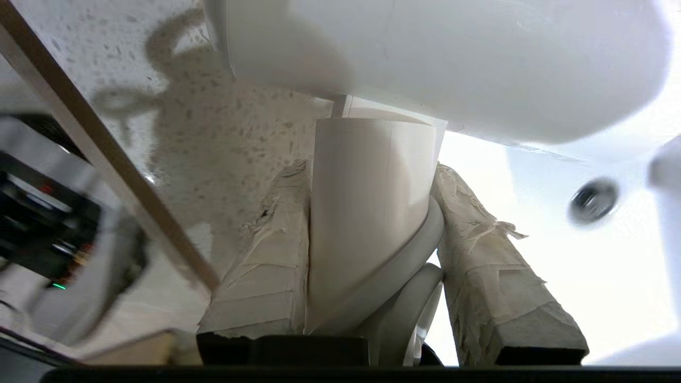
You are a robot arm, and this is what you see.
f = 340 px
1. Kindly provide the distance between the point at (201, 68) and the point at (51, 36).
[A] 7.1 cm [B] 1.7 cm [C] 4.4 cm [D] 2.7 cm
A
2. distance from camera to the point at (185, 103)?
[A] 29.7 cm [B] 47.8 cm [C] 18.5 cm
C
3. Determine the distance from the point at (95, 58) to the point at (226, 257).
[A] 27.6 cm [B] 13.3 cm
B
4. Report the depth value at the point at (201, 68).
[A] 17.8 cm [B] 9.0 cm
A
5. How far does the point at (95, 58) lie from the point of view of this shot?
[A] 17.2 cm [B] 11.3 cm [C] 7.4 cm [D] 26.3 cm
A
